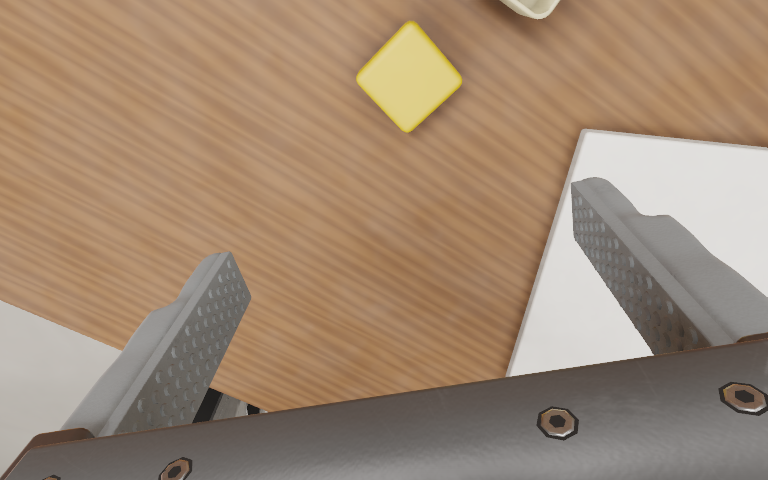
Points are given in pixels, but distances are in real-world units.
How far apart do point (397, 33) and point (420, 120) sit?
0.06m

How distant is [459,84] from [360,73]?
2.91 inches

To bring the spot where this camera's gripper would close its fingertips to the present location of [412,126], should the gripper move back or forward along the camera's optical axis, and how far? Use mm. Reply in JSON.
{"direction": "forward", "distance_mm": 207}

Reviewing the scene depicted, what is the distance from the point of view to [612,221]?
11.5 cm

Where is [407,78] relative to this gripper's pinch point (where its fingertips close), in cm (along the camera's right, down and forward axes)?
(1.3, -12.0, 18.9)

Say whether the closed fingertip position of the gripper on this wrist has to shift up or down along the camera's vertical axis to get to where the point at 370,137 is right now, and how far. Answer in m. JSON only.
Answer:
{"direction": "up", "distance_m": 0.087}

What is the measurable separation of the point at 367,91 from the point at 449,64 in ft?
0.21

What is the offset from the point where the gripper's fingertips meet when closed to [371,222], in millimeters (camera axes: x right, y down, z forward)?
(-16, -17, 273)

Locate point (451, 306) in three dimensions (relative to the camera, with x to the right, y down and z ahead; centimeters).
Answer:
(6.8, 6.7, 47.0)

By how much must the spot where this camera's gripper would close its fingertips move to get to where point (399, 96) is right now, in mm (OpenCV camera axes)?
(7, -109, 196)

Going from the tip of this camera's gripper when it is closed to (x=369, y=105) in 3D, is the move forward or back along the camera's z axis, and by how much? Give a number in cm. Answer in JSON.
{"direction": "forward", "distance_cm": 22.1}

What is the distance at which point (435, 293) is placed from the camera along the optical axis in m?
0.46

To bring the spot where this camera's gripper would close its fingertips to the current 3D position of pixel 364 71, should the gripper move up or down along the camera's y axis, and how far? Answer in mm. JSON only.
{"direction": "up", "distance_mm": 126}

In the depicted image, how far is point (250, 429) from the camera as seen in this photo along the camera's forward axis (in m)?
0.07

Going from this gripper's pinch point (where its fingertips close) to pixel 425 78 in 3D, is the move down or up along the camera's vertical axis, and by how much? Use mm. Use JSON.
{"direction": "up", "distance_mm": 120}

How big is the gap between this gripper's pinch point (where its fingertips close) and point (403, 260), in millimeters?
293

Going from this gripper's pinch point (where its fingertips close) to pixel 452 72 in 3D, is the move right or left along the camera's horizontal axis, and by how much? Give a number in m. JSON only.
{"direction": "right", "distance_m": 0.045}

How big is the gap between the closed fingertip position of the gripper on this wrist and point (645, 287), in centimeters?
7.5

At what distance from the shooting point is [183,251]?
447 mm

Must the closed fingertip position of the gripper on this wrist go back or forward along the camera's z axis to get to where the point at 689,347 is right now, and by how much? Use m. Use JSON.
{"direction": "back", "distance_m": 0.069}
